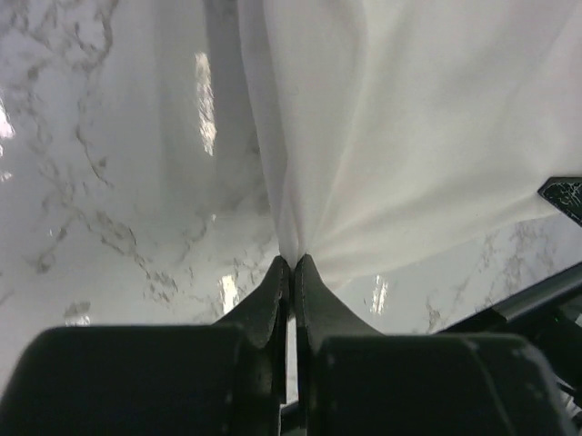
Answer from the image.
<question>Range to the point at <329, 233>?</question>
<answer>17.1 centimetres.</answer>
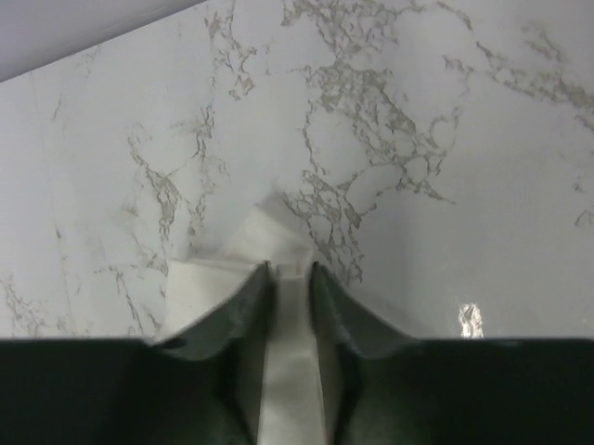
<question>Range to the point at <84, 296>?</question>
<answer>19.0 centimetres.</answer>
